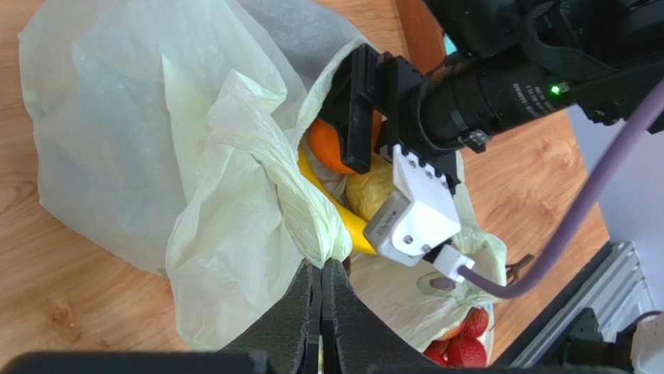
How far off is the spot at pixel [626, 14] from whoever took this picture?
It's roughly 0.234 m from the lens.
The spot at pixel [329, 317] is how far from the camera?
About 0.098 m from the camera.
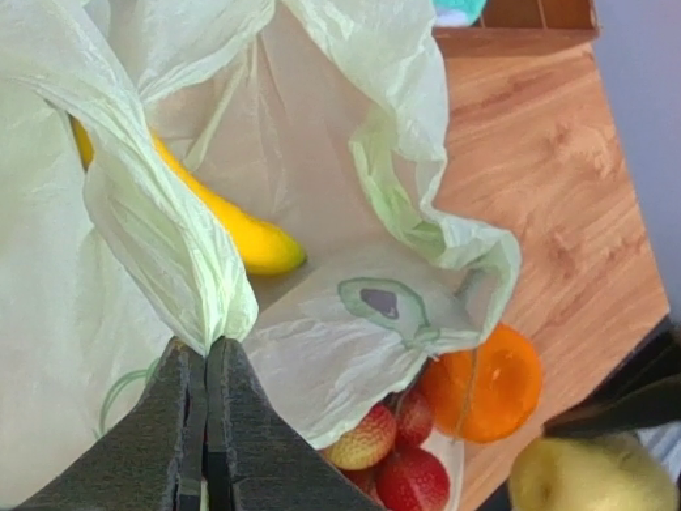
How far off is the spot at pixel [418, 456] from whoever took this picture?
It's roughly 0.439 m from the lens.
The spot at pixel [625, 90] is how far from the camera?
About 0.875 m from the camera.
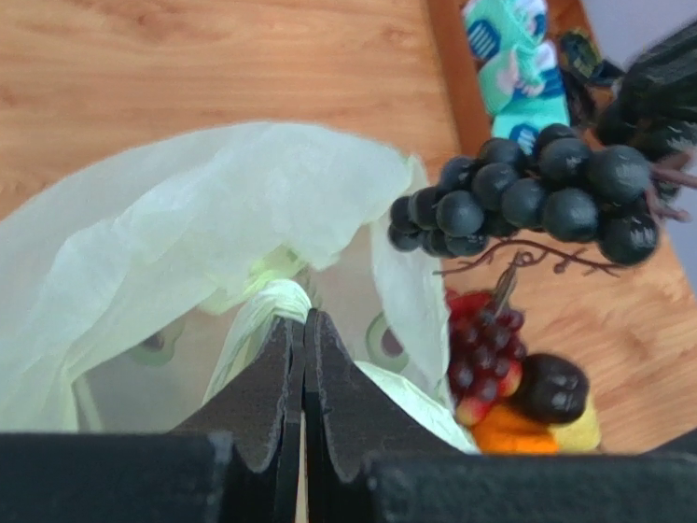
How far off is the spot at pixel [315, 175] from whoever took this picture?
It's roughly 0.342 m from the lens.
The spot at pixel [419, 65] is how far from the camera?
About 0.753 m from the camera.
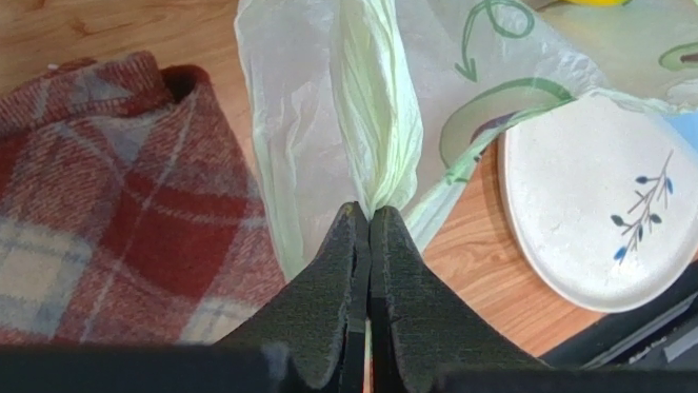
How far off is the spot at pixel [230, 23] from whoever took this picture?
It's roughly 0.324 m from the lens.
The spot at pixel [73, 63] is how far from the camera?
About 0.269 m from the camera.
